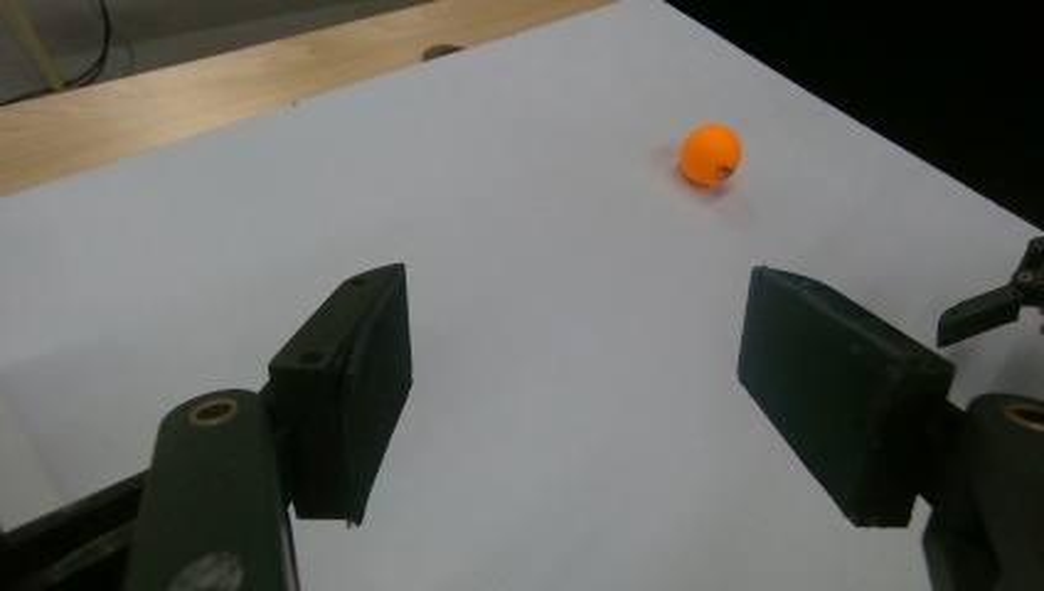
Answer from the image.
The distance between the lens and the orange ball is 0.353 meters.
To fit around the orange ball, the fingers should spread 0.038 meters.
